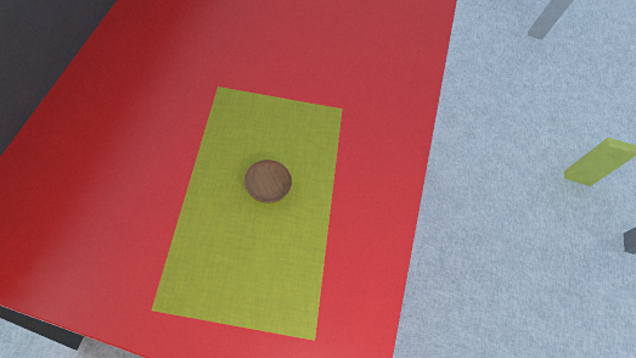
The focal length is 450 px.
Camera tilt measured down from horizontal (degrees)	61
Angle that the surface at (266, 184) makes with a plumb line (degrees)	90
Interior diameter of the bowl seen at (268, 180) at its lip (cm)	9.5
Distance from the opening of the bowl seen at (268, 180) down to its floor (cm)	2.2
